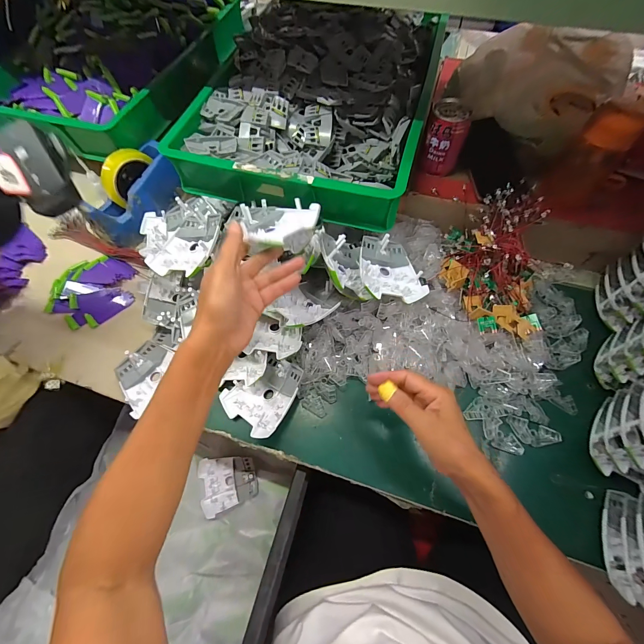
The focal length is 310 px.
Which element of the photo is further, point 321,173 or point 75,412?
point 75,412

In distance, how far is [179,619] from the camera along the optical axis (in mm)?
530

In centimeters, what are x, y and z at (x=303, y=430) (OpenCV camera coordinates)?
(-2.7, 15.7, 44.2)

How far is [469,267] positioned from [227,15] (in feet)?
2.602

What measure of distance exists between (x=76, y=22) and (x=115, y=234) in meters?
0.461

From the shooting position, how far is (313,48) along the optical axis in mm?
528

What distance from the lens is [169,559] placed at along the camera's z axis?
551mm

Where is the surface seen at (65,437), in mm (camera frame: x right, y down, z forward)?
(-488, 220, 581)

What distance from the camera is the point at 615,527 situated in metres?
0.358

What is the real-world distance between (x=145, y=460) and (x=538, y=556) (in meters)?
0.372

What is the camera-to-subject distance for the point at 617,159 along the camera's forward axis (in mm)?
423

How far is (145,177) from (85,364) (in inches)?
13.24

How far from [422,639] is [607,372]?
16.28 inches

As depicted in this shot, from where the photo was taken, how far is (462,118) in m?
0.452

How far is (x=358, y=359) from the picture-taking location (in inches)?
17.75

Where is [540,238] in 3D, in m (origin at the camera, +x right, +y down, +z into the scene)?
(0.353, -0.135, 0.495)

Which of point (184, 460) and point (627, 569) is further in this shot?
point (627, 569)

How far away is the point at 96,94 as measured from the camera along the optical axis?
0.552m

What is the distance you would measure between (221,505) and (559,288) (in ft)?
2.347

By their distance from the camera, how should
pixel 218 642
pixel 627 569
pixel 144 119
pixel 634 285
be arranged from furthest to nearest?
pixel 144 119 > pixel 218 642 > pixel 634 285 > pixel 627 569

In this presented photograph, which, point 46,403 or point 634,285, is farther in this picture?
point 46,403

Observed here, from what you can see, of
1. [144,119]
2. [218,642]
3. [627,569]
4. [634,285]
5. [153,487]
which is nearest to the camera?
[153,487]

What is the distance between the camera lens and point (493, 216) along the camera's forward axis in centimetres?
46.7
